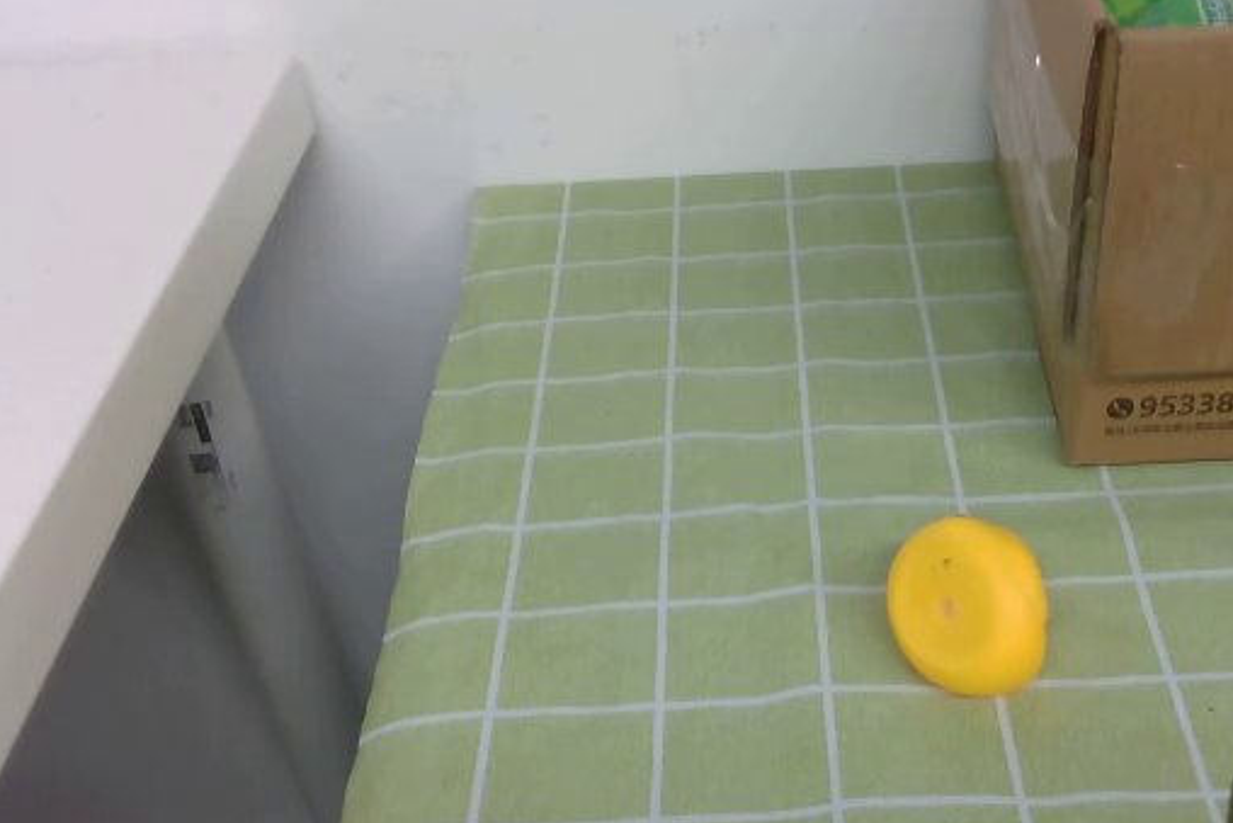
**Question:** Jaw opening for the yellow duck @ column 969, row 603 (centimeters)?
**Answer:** 4.2 centimeters, roughly.

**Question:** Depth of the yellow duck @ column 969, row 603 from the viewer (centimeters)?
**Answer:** Estimated at 36.8 centimeters.

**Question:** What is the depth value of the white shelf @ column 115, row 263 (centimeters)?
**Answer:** I'd estimate 45.4 centimeters.

